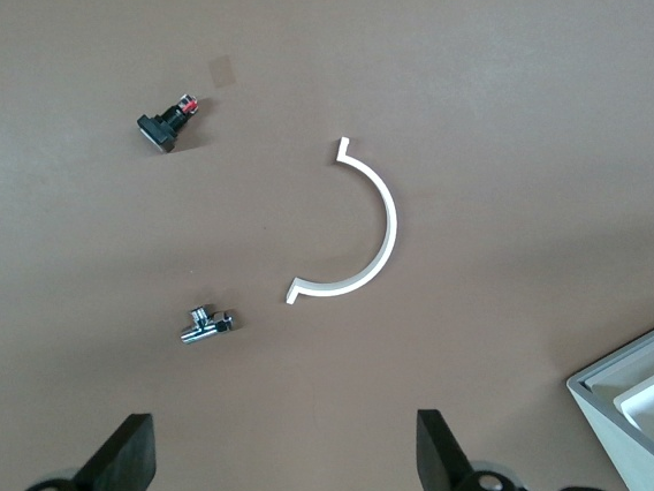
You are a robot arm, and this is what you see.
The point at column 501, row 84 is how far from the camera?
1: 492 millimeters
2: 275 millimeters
1
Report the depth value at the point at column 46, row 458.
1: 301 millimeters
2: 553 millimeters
2
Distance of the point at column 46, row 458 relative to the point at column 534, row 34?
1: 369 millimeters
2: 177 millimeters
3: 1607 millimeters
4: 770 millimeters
4
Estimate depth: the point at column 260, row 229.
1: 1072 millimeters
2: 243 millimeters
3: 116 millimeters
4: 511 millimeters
4
